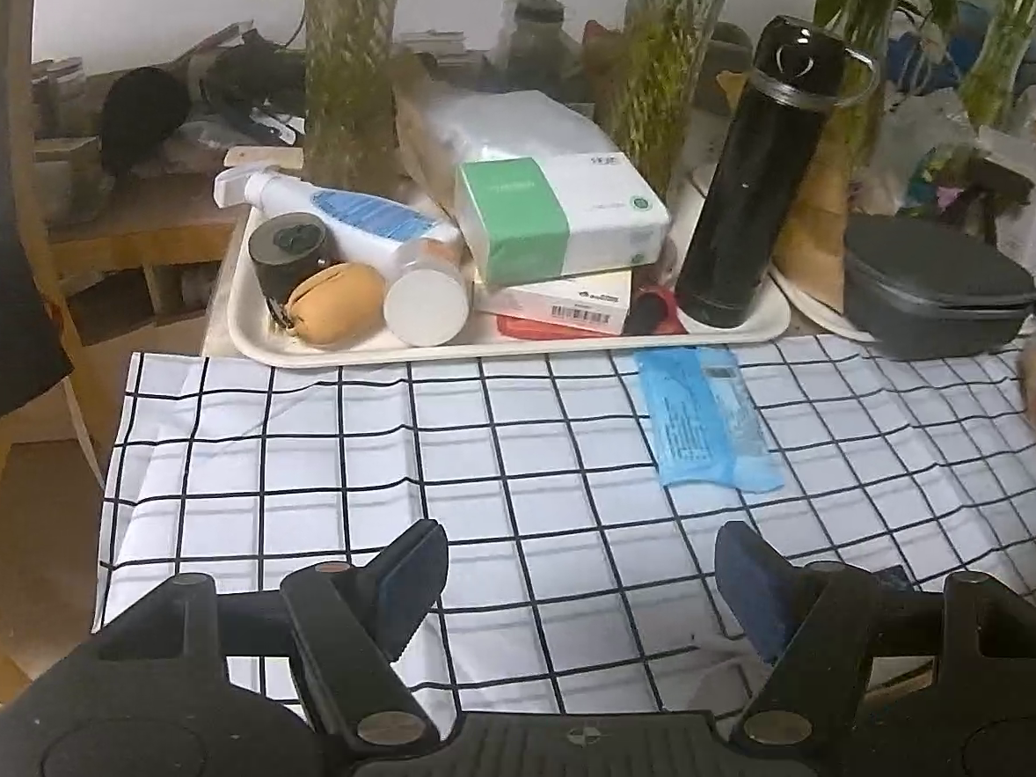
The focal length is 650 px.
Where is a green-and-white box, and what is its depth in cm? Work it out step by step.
Pixel: (557, 220)
Endpoints: (461, 226), (665, 208)
Apparent span = sqrt((665 - 461)**2 + (226 - 208)**2) = 205 px
Physical span ~ 14.2 cm
Distance = focal length * physical span / apparent span = 650 * 14.2 / 205 = 45.0 cm
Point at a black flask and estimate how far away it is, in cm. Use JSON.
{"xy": [764, 175], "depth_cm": 42.8}
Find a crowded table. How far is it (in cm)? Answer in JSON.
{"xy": [176, 404], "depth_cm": 35.1}
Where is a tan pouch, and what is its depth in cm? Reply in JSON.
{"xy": [333, 318], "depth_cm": 39.2}
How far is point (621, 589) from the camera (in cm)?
33.0
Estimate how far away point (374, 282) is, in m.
0.41
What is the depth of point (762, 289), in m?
0.55
